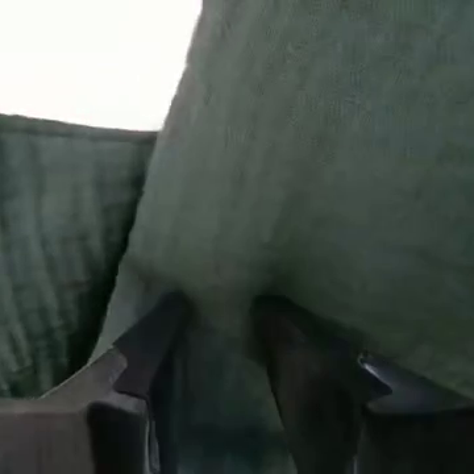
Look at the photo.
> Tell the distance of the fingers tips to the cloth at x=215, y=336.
0.3 in.
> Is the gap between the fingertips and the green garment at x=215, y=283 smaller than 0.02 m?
Yep.
